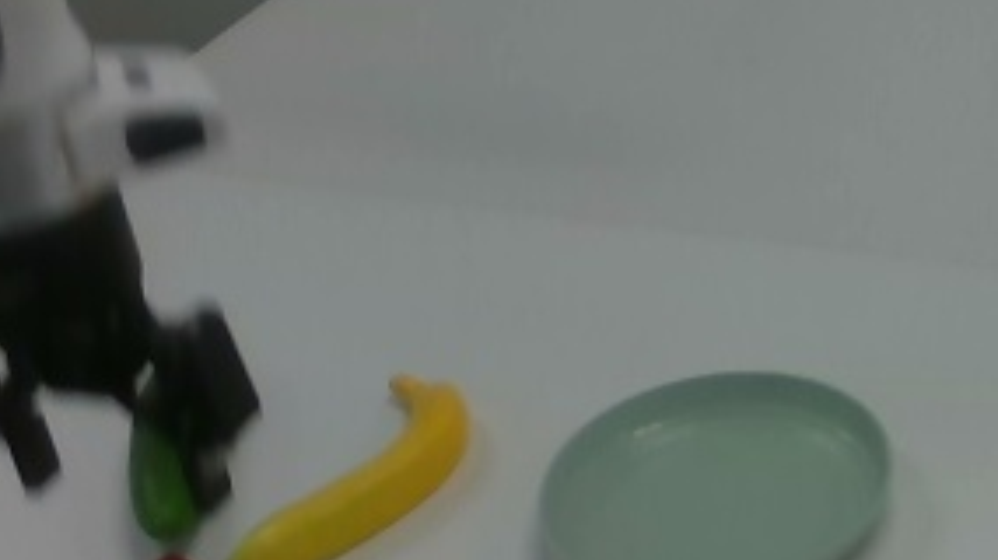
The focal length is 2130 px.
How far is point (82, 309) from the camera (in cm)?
89.2
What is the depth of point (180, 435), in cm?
93.5
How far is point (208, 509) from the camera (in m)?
0.96
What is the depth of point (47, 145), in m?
0.84
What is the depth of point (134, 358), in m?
0.92
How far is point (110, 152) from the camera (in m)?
0.86
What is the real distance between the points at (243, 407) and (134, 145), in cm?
13.3
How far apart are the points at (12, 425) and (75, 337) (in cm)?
8.1
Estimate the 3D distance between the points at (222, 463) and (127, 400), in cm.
5.5
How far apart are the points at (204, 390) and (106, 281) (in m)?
0.06
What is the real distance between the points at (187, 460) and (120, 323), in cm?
7.3
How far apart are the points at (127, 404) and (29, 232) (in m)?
0.09
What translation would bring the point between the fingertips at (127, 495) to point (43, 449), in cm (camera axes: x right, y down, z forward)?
-4.1, -2.1, 0.7
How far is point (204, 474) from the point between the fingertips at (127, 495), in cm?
5.8
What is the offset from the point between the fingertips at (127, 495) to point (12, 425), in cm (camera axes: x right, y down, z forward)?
-4.9, -3.3, -1.4
